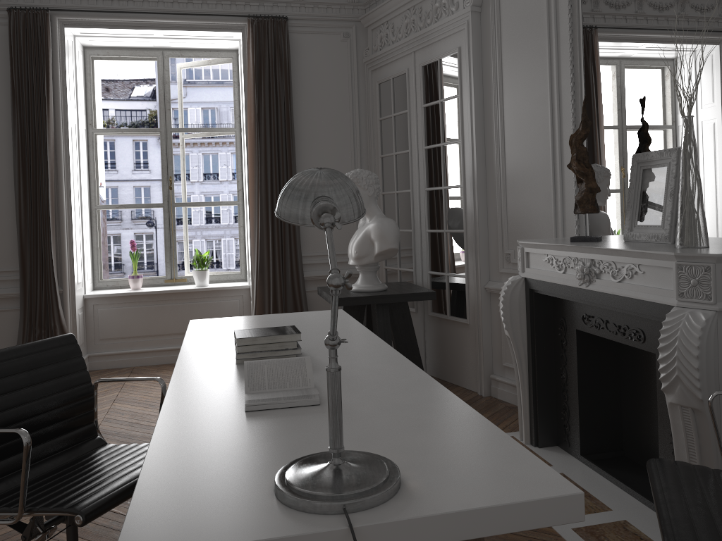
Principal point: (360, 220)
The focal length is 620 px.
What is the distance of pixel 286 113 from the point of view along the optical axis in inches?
219

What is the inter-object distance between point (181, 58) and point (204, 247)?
2.73 meters

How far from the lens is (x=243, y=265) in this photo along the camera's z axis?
20.5ft

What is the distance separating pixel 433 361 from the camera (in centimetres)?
499

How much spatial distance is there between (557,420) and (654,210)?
1.30 m

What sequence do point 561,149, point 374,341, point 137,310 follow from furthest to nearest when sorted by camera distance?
point 137,310 > point 561,149 > point 374,341

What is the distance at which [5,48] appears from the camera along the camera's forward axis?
5189 millimetres

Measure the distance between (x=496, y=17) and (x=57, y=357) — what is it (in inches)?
134

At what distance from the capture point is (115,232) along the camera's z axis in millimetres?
8643

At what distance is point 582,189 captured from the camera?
321 cm

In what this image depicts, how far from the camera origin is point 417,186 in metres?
5.09

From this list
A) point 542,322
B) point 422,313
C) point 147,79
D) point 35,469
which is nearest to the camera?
point 35,469

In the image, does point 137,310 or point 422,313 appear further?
point 137,310

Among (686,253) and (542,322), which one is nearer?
(686,253)

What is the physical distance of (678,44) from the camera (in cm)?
278

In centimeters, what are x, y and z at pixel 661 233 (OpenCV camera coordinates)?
(136, 6, 283)

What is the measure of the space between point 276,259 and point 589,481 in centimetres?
330

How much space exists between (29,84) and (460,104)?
351cm

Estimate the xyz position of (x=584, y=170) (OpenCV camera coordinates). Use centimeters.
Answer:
(114, -25, 317)

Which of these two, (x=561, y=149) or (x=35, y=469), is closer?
(x=35, y=469)

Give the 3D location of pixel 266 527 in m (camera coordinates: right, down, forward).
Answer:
(-0.18, 0.57, 1.16)

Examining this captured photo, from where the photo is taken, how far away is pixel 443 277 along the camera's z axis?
4832 mm

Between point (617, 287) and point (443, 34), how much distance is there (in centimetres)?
269
